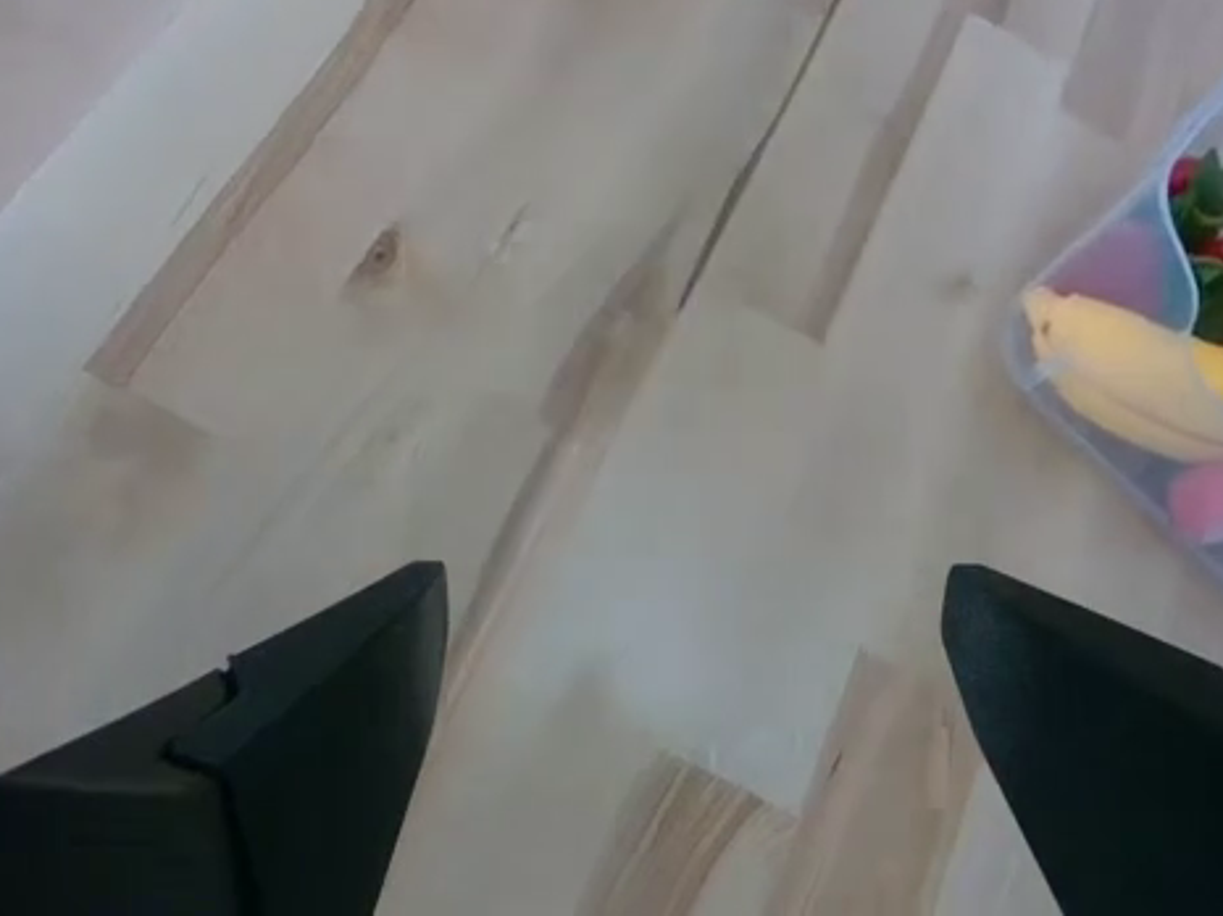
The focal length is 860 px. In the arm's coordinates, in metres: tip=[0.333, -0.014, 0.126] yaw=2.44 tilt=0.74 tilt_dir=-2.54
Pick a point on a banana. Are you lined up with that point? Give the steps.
Banana: at (1137, 377)
Where the gripper would land if lowered vertically: (557, 685)
Gap right in the image ≈ 0.160 m
Gap up in the image ≈ 0.084 m
Image right, in the arm's axes = (cos(yaw), sin(yaw)) = (cos(2.44), sin(2.44)) = (-0.764, 0.645)
Image up, in the arm's axes = (-sin(yaw), cos(yaw)) = (-0.645, -0.764)
Move = gap right * image right + gap up * image up = 0.160 * (-0.764, 0.645) + 0.084 * (-0.645, -0.764) = (-0.176, 0.039) m
Target = tip + move = (0.333, -0.014) + (-0.176, 0.039) = (0.157, 0.025) m
Length of the move = sqrt((-0.176)^2 + 0.039^2) = 0.180 m
Lined up (within 0.02 m)? 0.180 >= 0.02, so no
